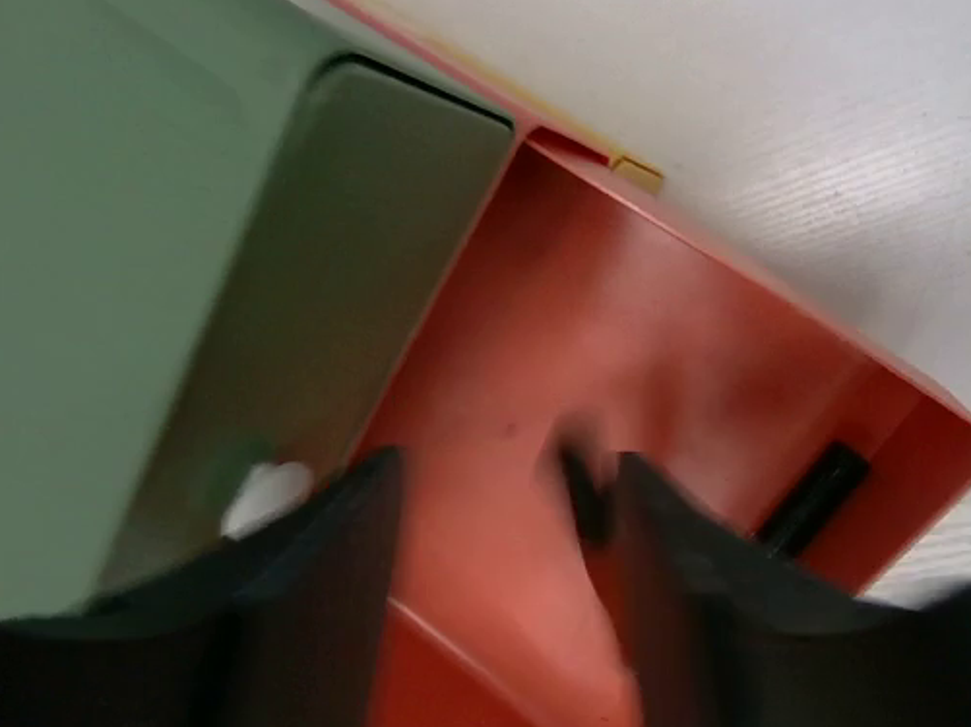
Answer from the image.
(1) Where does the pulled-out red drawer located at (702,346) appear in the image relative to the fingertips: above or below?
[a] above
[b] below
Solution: a
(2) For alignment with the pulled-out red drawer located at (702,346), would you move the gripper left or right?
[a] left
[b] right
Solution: b
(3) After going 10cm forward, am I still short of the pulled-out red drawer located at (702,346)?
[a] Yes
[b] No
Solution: b
